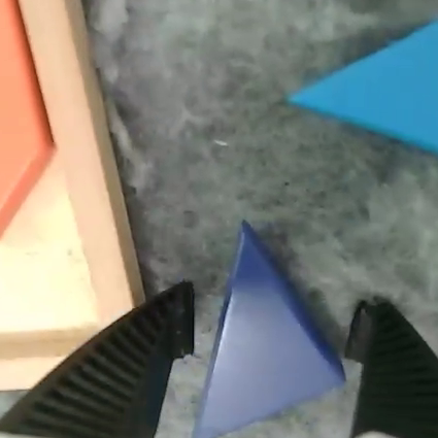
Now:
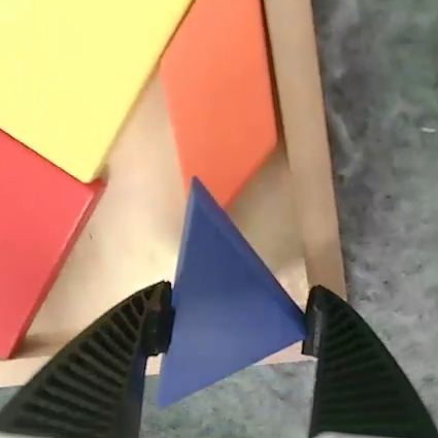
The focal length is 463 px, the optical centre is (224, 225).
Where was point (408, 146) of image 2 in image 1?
[201, 159]
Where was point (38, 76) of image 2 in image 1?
out of view
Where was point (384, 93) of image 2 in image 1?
[170, 100]
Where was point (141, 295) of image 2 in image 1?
on the gripper
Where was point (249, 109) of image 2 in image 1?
[12, 110]
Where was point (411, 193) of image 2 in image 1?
[209, 210]
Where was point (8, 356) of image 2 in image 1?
out of view
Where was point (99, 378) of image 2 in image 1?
on the gripper
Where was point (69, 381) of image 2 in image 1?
on the gripper
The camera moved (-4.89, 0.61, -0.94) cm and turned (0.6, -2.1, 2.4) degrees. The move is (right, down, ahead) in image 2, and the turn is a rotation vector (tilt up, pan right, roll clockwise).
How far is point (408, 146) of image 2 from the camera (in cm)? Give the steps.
In image 1: (201, 159)
Lens distortion: small
With the camera's turn undone = (201, 159) rotated by (-0.6, 2.1, -2.4) degrees = (215, 165)
Parallax in x = 215 − 408 = -193 px
Pixels from centre = 215 − 224 = -9 px
Depth = (focal length × move right − pixels from centre × move ahead) / parallax = (463 × (-4.89) − (-9) × (-0.94)) / (-193) = (-2264.07 − 8.46) / (-193) = -2272.53 / (-193) = 11.8 cm
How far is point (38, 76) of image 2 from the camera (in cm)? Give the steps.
In image 1: out of view, so can't triangulate
Estimated depth ≈ 11.5 cm
